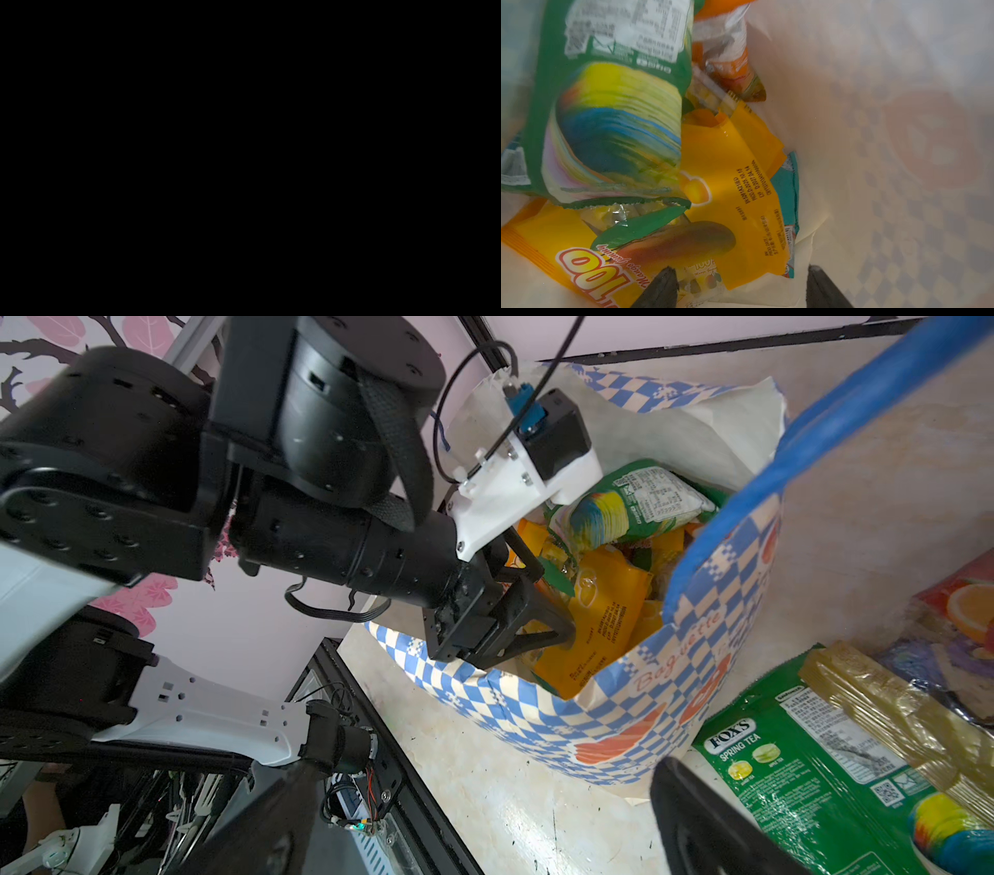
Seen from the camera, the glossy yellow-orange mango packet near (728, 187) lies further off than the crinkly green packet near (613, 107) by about 5.5 cm.
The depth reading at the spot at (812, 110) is 20.8 cm.
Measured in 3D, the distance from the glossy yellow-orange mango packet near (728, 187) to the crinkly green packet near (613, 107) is 8.4 cm.
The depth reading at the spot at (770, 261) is 17.6 cm.
